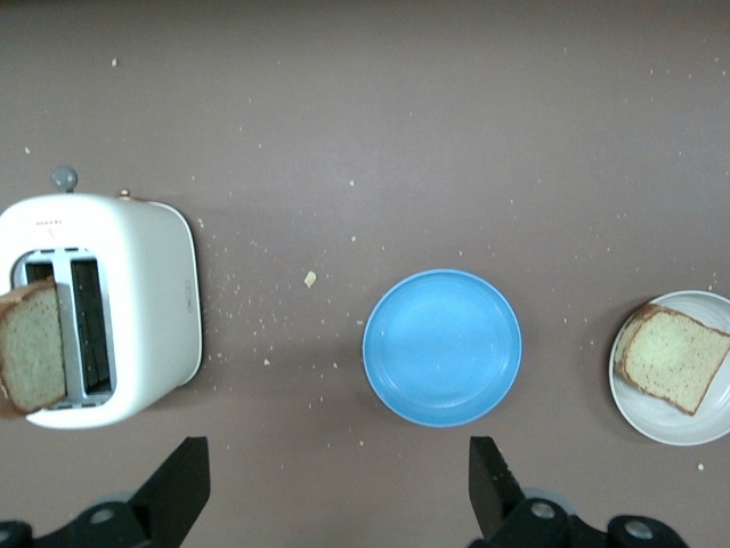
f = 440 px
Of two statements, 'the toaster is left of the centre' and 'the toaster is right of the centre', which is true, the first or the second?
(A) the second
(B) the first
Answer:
B
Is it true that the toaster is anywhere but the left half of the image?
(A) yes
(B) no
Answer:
B
